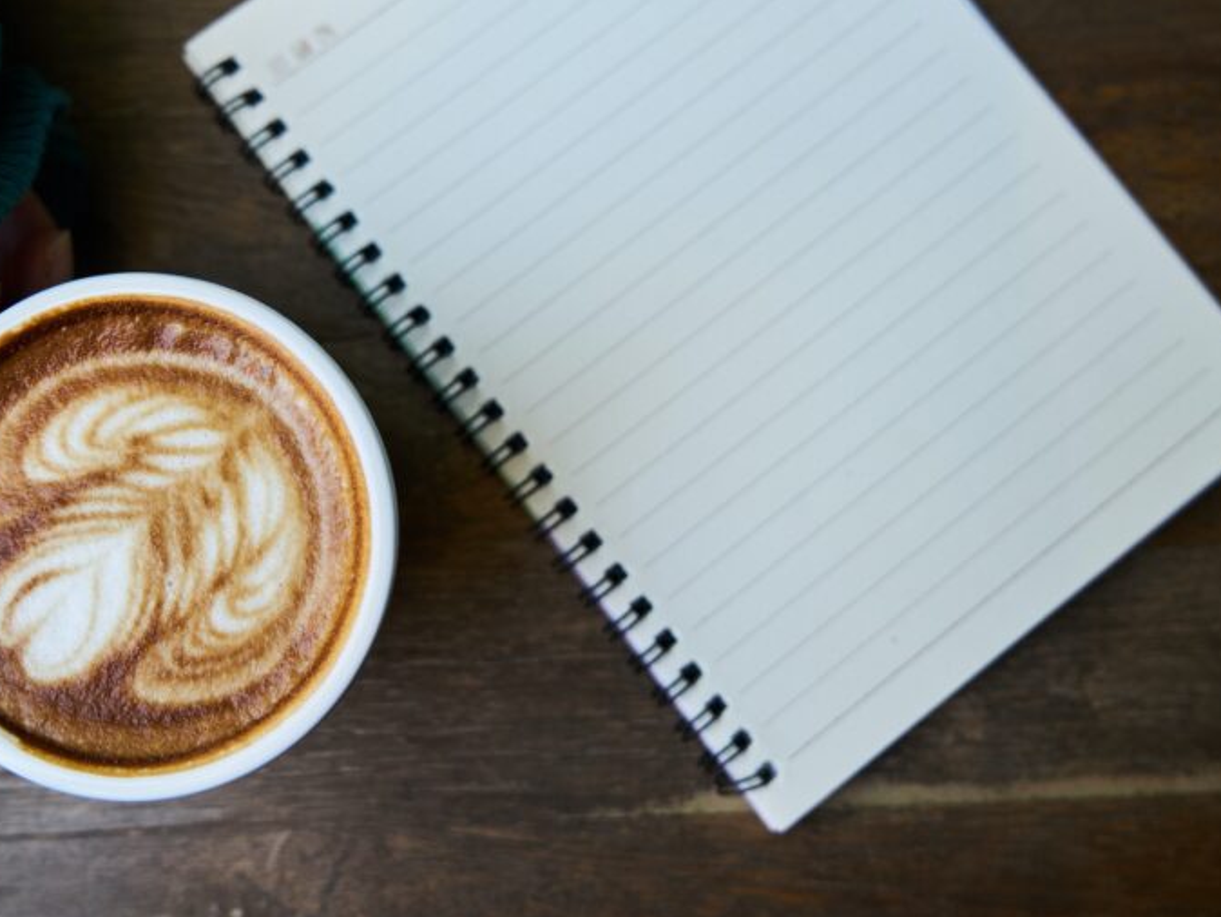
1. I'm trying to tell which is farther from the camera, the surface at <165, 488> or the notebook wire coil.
the notebook wire coil
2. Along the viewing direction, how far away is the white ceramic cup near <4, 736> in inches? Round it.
12 inches
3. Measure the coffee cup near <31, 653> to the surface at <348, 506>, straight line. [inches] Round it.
3 inches
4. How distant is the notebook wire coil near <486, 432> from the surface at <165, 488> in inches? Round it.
3 inches
